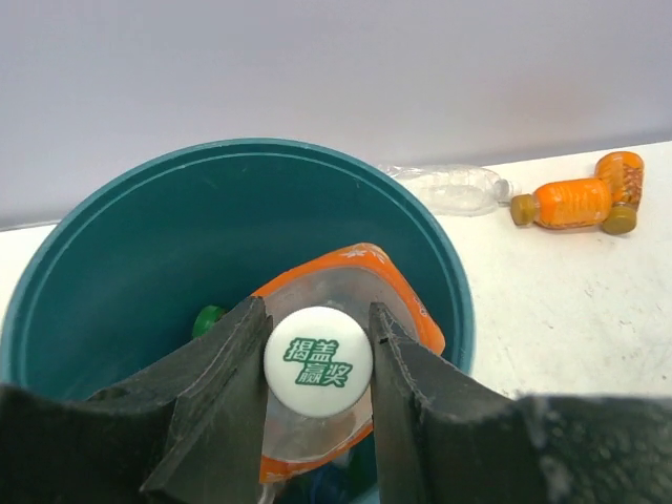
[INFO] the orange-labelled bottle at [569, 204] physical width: 6.3 cm
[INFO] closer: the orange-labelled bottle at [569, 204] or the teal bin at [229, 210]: the teal bin
